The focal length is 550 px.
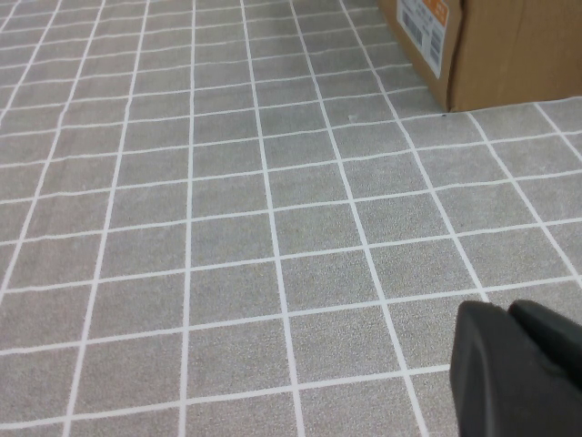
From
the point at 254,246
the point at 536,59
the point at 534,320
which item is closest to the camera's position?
the point at 534,320

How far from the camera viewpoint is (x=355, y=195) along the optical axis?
33.0cm

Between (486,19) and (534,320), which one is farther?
(486,19)

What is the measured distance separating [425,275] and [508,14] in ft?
0.580

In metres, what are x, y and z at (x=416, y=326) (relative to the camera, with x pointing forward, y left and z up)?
(0.257, -0.059, -0.044)

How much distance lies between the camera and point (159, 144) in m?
0.390

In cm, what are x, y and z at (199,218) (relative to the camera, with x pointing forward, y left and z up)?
(32.7, 5.3, 0.8)

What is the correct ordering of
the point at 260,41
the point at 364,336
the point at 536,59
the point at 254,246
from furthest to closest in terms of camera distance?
1. the point at 260,41
2. the point at 536,59
3. the point at 254,246
4. the point at 364,336

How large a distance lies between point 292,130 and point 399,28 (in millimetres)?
147

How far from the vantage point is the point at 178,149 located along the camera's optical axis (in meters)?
0.382

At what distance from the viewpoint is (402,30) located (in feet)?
1.467

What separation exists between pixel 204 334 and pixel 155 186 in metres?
0.128

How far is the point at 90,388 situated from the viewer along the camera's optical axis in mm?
247

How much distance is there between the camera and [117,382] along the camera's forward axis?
248 millimetres

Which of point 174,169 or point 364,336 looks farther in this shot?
point 174,169

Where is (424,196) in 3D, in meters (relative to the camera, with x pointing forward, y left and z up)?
(0.325, -0.080, 0.020)

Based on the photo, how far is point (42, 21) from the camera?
574 mm

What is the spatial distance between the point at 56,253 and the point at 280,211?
129 mm

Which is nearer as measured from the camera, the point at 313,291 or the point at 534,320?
the point at 534,320

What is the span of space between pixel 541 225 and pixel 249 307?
0.537 ft

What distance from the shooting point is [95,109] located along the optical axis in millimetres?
433

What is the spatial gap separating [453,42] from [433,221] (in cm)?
12.0

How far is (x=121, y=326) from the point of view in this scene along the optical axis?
0.272 m
